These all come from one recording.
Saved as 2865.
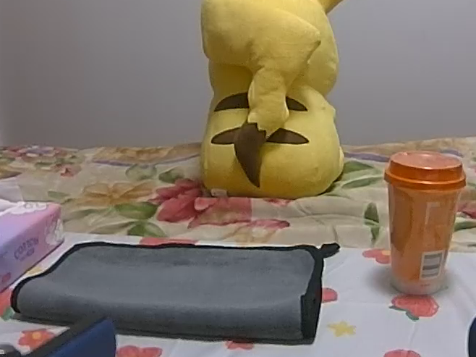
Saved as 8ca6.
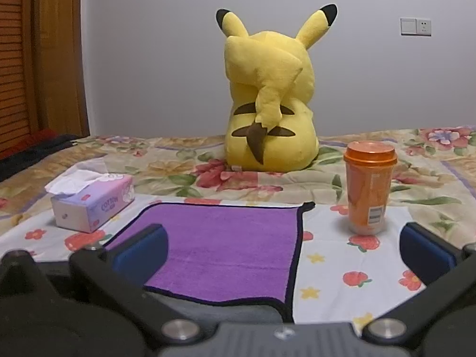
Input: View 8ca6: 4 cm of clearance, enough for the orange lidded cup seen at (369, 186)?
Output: no
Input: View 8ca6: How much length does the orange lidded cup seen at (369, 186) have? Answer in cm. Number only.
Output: 14.6
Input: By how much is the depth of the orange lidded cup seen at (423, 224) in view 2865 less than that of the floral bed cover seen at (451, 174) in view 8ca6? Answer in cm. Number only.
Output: 29.9
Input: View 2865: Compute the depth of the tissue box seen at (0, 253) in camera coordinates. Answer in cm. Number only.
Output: 51.8
